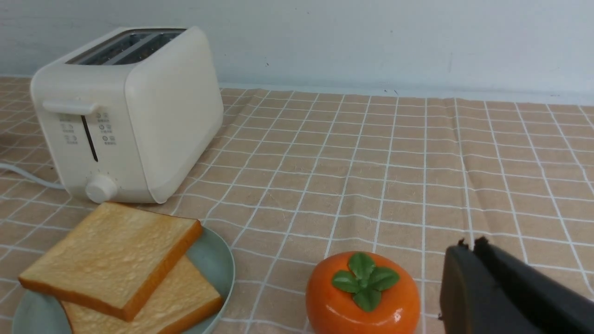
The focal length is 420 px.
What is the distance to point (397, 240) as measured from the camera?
435 millimetres

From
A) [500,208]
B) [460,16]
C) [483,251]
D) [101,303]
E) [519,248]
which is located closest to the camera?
[483,251]

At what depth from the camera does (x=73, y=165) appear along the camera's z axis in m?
0.462

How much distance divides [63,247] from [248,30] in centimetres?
53.4

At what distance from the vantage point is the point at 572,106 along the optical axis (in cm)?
67.0

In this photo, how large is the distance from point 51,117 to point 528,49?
0.693 m

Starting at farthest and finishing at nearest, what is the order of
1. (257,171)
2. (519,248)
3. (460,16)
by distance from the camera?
1. (460,16)
2. (257,171)
3. (519,248)

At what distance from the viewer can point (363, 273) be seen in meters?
0.325

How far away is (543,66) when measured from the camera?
703mm

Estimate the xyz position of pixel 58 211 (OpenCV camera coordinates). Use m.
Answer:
(-0.299, 0.045, 0.510)

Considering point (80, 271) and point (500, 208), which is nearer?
point (80, 271)

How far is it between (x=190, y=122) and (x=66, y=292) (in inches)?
9.63

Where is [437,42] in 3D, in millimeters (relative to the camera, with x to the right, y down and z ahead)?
(225, -226, 722)

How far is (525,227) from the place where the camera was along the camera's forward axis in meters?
0.442

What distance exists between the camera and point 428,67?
2.454 feet

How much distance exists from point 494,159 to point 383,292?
0.325 meters

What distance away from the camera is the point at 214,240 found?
0.425 metres

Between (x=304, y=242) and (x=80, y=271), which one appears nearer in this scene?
(x=80, y=271)

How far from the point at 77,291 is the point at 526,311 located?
35.9cm

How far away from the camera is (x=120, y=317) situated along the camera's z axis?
340 mm

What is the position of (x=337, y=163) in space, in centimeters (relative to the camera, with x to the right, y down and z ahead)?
(4.2, -1.5, 56.9)

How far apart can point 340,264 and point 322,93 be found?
0.497 m

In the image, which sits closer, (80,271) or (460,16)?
(80,271)
